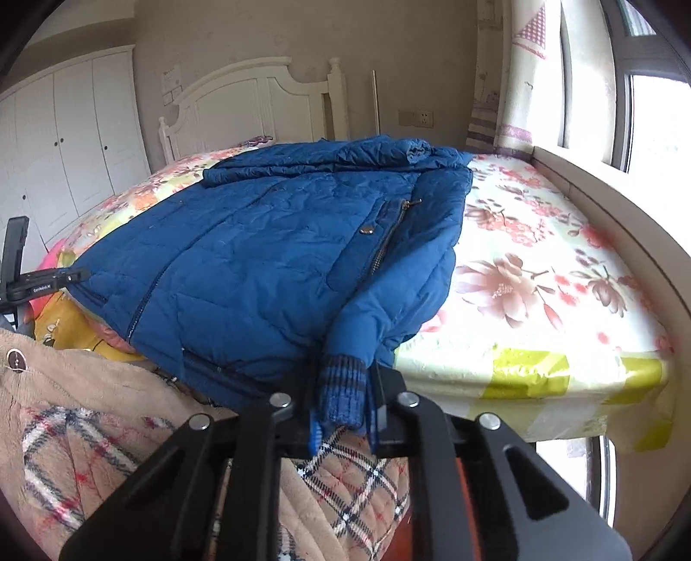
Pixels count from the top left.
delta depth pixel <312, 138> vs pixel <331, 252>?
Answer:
108.1 cm.
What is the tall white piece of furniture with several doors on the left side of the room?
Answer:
A wardrobe
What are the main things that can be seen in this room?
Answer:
A bed with a white headboard and floral bedding, a blue jacket, a beige garment with plaid lining, a white wardrobe, a curtain, a window and black grippers.
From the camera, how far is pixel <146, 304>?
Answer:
18.2 cm.
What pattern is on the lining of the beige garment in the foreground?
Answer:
It has a plaid pattern with dark, white and red lines.
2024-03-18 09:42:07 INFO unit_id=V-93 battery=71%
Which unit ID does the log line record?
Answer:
V-93
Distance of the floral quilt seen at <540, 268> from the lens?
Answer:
19.4 cm.
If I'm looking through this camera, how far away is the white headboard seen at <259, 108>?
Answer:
124.0 cm.
